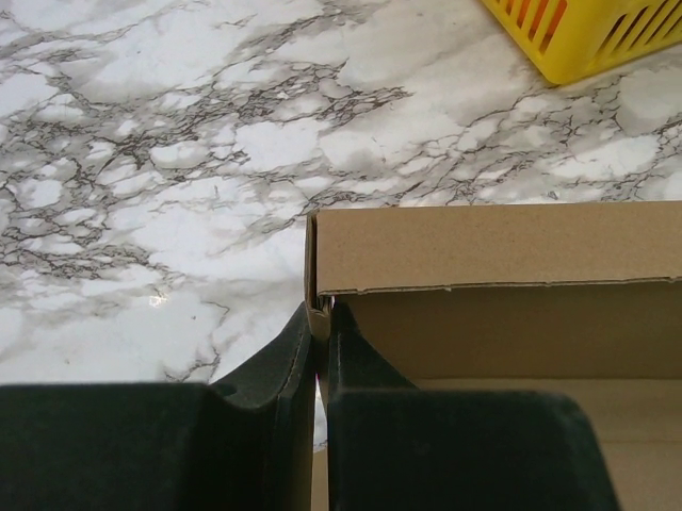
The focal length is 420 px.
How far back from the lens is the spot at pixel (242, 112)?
Around 29.3 cm
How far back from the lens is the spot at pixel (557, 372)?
Around 18.8 cm
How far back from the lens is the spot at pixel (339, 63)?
Around 30.7 cm
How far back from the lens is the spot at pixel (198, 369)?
Around 22.6 cm
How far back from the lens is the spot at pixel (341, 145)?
Around 27.9 cm
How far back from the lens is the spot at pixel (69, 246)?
Around 25.8 cm
